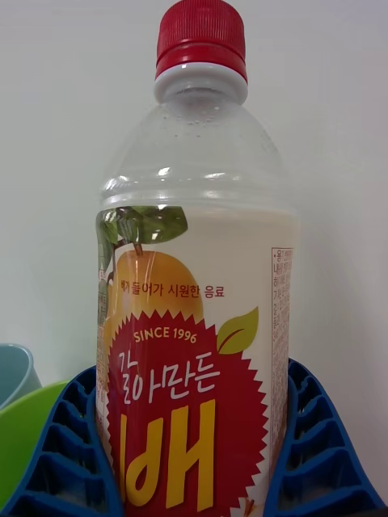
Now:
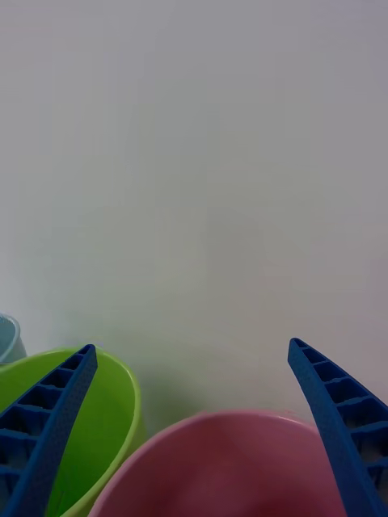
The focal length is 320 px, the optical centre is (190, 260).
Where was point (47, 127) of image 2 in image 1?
[46, 160]
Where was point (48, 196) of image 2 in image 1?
[50, 225]
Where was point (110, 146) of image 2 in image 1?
[107, 177]
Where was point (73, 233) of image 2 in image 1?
[76, 259]
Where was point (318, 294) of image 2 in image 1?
[312, 311]
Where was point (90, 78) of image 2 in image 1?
[85, 114]
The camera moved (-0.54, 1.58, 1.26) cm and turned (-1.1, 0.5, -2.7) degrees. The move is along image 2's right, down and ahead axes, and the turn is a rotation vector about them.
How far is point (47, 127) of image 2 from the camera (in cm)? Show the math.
Match in image 1: (46, 160)
Lens distortion: small
With the camera's turn undone = (46, 160) rotated by (1.1, -0.5, 2.7) degrees = (47, 146)
Disparity in y = 146 − 127 = 19 px
Pixels from centre = 146 − 260 = -114 px
Depth = (focal length × move down − pixels from centre × move ahead) / disparity = (320 × 1.58 − (-114) × 1.26) / 19 = (505.6 − (-143.64)) / 19 = 649.24 / 19 = 34.2 cm
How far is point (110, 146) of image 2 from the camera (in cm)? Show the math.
Match in image 1: (107, 177)
Lens distortion: small
With the camera's turn undone = (107, 177) rotated by (1.1, -0.5, 2.7) degrees = (108, 166)
Disparity in y = 166 − 146 = 20 px
Pixels from centre = 166 − 260 = -94 px
Depth = (focal length × move down − pixels from centre × move ahead) / disparity = (320 × 1.58 − (-94) × 1.26) / 20 = (505.6 − (-118.44)) / 20 = 624.04 / 20 = 31.2 cm
